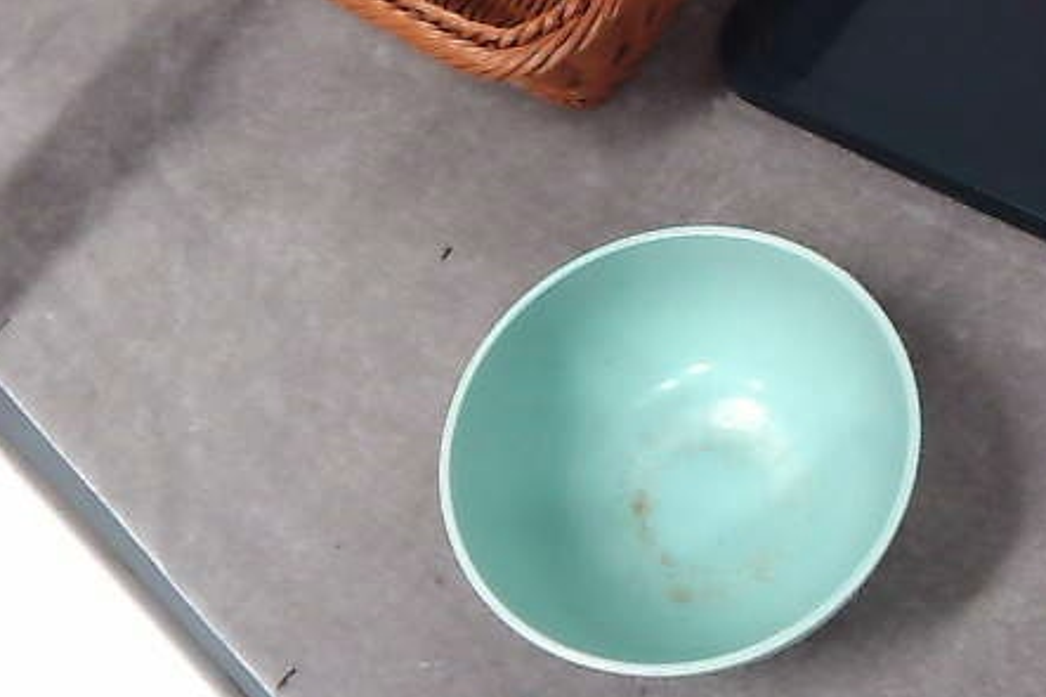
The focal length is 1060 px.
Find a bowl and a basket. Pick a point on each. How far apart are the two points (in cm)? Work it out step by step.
Bowl: pixel (678, 443), depth ≈ 31.9 cm
Basket: pixel (563, 29), depth ≈ 31.4 cm
Offset in the image plane ≈ 12.6 cm
Depth offset = 31.9 - 31.4 = 0.5 cm
Straight-line distance = √(offset in the image plane² + depth offset²) = √(12.6² + 0.5²) = 12.6 cm
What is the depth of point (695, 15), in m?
0.37
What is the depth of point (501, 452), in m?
0.30
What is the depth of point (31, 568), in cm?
40.1
